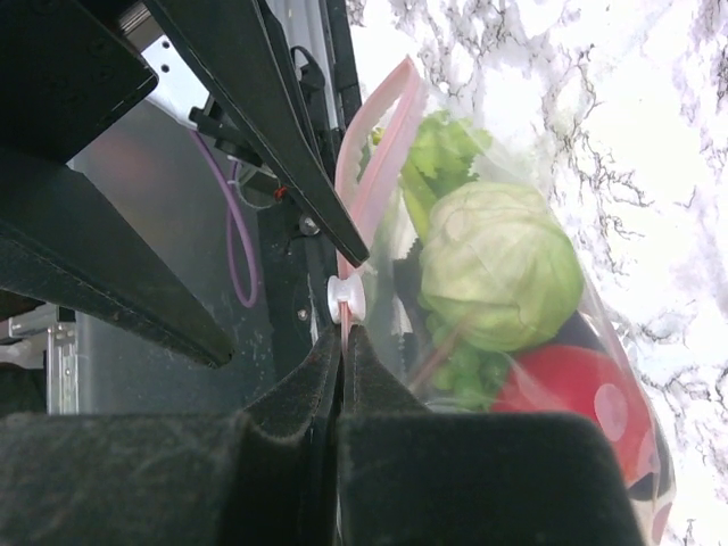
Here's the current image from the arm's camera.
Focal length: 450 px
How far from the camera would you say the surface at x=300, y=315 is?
48.5 centimetres
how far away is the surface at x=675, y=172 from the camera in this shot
33.7 centimetres
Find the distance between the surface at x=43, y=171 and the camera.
10.7 centimetres
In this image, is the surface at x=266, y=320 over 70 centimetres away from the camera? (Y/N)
N
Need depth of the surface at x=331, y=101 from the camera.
50.6 centimetres
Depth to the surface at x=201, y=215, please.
57.8 centimetres
